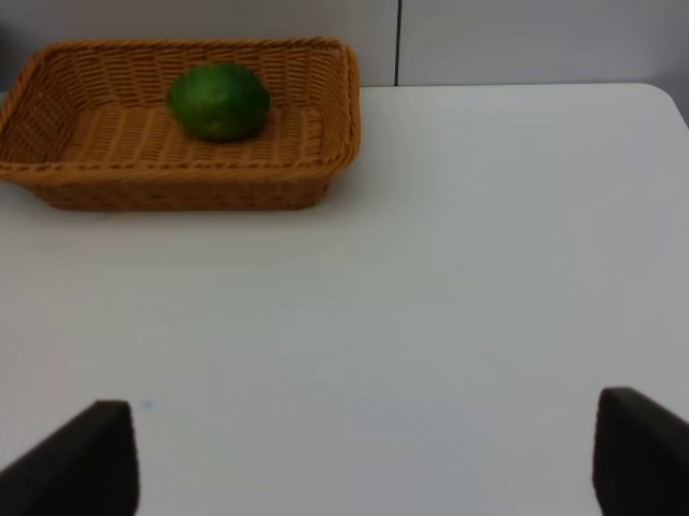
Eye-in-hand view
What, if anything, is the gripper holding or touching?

The gripper isn't holding or touching anything.

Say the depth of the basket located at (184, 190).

The distance between the lens and the basket located at (184, 190) is 52.4 cm.

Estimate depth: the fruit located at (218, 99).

The distance from the camera to the fruit located at (218, 99) is 57.8 cm.

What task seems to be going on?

It looks like a pick-and-place task of putting a green item into a wicker basket or taking it out.

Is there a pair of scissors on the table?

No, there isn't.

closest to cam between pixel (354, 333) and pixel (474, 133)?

Between pixel (354, 333) and pixel (474, 133), the one closer to the camera is pixel (354, 333).

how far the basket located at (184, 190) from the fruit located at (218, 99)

Measured in 3D, the distance from the basket located at (184, 190) to the fruit located at (218, 99) is 10.2 cm.

